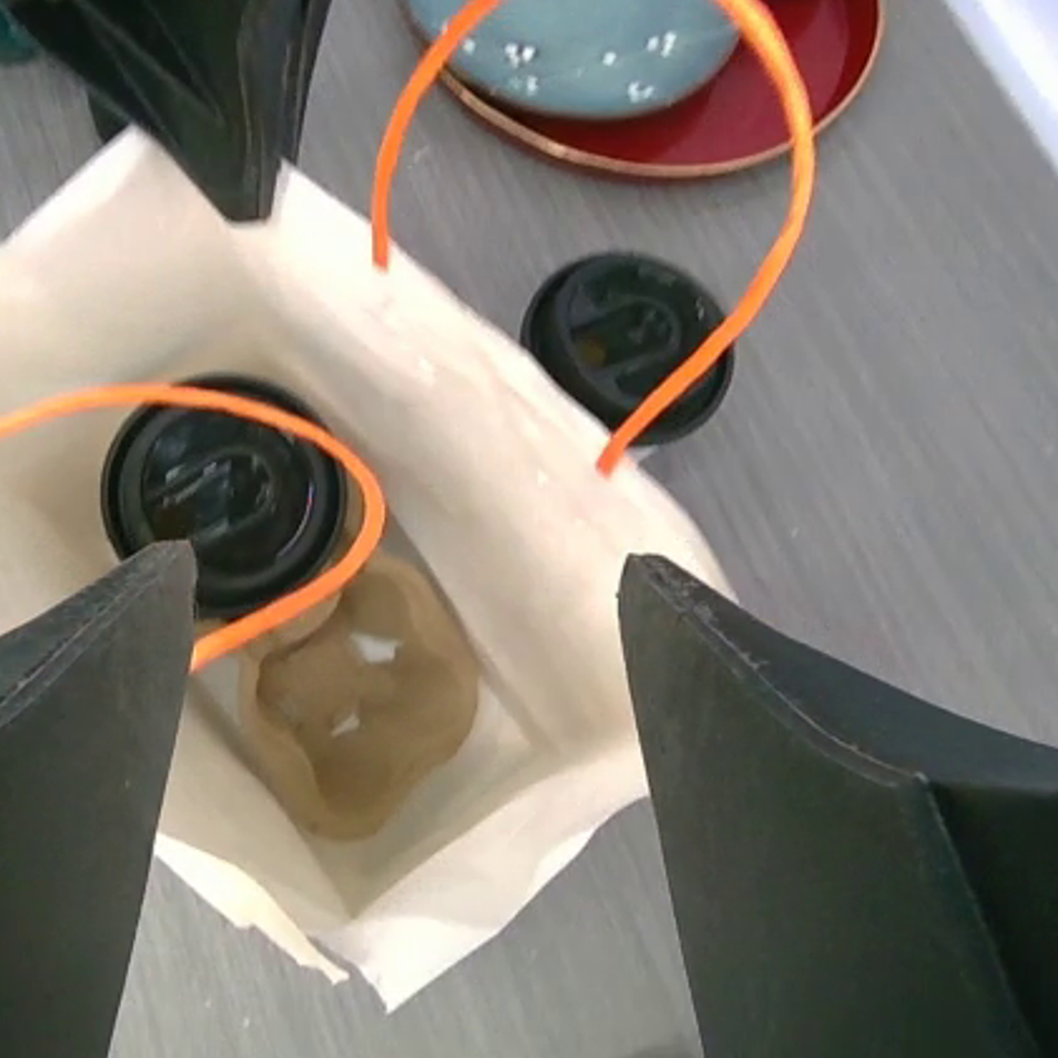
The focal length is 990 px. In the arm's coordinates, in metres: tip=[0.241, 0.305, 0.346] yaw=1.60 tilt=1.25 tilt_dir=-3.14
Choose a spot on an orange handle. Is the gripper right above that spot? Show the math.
Orange handle: at (202, 395)
Where the gripper would land: (357, 750)
Offset right in the picture: about -0.059 m
Offset up in the picture: about 0.103 m
Picture right, in the arm's axes = (cos(yaw), sin(yaw)) = (cos(1.60), sin(1.60)) = (-0.029, 1.000)
Picture up, in the arm's axes = (-sin(yaw), cos(yaw)) = (-1.000, -0.029)
Move = offset right * picture right + offset up * picture up = -0.059 * (-0.029, 1.000) + 0.103 * (-1.000, -0.029) = (-0.101, -0.062) m
Goal = tip + move = (0.241, 0.305) + (-0.101, -0.062) = (0.140, 0.243) m
Distance to move = sqrt((-0.101)^2 + (-0.062)^2) = 0.119 m
Lined up (within 0.02 m)? 0.119 >= 0.02, so no
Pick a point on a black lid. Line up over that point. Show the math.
Black lid: at (229, 483)
Where the gripper would land: (357, 750)
Offset right in the picture: about -0.050 m
Offset up in the picture: about 0.079 m
Picture right, in the arm's axes = (cos(yaw), sin(yaw)) = (cos(1.60), sin(1.60)) = (-0.029, 1.000)
Picture up, in the arm's axes = (-sin(yaw), cos(yaw)) = (-1.000, -0.029)
Move = offset right * picture right + offset up * picture up = -0.050 * (-0.029, 1.000) + 0.079 * (-1.000, -0.029) = (-0.078, -0.052) m
Goal = tip + move = (0.241, 0.305) + (-0.078, -0.052) = (0.163, 0.253) m
Distance to move = sqrt((-0.078)^2 + (-0.052)^2) = 0.094 m
Lined up before moving (within 0.02 m)? 0.094 >= 0.02, so no
